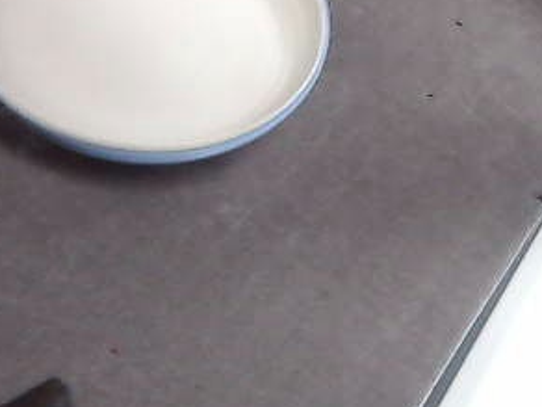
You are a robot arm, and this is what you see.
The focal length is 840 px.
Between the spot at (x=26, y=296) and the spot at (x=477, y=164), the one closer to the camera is the spot at (x=26, y=296).
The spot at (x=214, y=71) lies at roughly 53.8 centimeters from the camera.
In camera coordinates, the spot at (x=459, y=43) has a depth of 61.0 centimeters.
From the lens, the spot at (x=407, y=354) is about 46.5 centimeters away.
